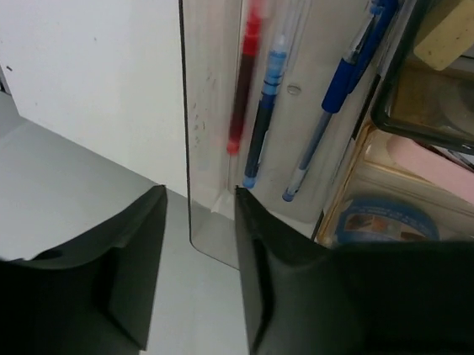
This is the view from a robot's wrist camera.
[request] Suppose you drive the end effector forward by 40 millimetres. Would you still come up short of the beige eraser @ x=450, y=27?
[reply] no
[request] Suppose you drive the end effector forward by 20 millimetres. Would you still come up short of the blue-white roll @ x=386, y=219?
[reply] no
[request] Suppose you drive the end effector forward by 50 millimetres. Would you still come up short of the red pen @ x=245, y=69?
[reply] yes
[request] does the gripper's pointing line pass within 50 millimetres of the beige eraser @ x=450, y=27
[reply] no
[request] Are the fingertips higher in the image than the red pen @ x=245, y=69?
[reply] no
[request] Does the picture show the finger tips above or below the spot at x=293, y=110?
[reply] below
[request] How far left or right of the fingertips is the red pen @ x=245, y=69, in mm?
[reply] 27 millimetres to the right
